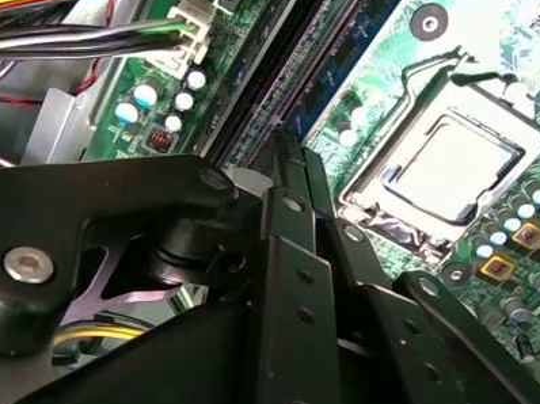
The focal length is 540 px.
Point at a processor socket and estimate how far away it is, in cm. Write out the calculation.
Location: (464, 138)
Edge pixels: (404, 244), (495, 74)
Span in pixels = sqrt((495 - 404)**2 + (244 - 74)**2) = 193 px
Physical span ~ 7.2 cm
Distance = focal length * physical span / span in pixels = 540 * 7.2 / 193 = 20.1 cm
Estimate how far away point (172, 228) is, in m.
0.107
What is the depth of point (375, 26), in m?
0.171
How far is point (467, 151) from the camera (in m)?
0.190
